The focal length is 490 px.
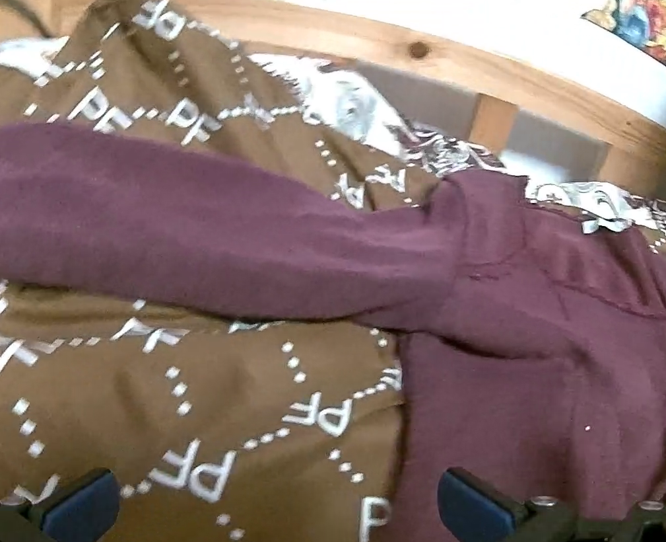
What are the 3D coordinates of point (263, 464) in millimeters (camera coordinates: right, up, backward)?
(-33, -94, -226)

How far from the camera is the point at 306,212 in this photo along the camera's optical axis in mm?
343

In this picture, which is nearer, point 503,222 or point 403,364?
point 403,364

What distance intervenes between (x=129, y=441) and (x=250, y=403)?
7.4 cm

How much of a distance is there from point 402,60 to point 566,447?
1.423 feet

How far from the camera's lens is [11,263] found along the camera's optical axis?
198mm

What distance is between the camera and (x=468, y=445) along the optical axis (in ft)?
0.888

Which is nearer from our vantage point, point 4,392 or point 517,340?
point 4,392

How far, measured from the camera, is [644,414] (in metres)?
0.331

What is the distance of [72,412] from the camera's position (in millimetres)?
186

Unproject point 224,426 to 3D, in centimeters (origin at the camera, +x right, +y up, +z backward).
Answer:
(-5.4, -7.7, -23.4)

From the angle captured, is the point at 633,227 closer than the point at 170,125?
No

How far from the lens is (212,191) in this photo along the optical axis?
0.298 metres

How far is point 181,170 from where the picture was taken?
11.35 inches

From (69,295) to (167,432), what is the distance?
84 mm

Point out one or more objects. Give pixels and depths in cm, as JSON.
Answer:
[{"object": "wooden bed rail", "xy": [504, 63], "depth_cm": 52.8}, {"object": "brown blanket", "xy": [75, 414], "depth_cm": 18.6}]

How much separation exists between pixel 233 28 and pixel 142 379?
1.420ft

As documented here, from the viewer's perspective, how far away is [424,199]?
46.5 cm
